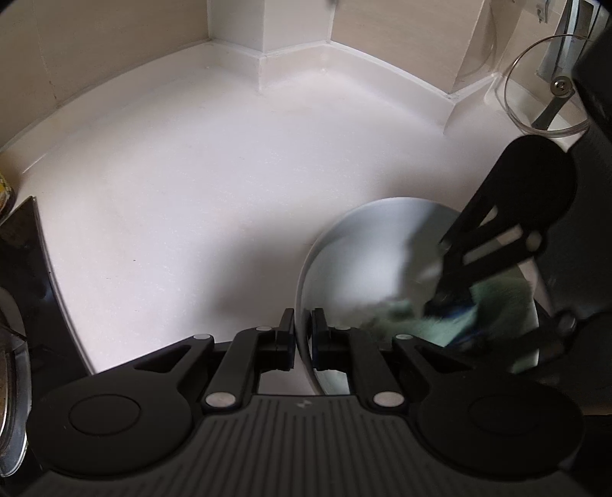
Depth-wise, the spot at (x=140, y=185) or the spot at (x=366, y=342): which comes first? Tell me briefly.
The spot at (x=366, y=342), it seems.

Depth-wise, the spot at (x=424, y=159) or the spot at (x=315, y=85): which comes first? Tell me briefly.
The spot at (x=424, y=159), it seems.

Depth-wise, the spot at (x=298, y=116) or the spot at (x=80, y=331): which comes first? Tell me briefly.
The spot at (x=80, y=331), it seems.

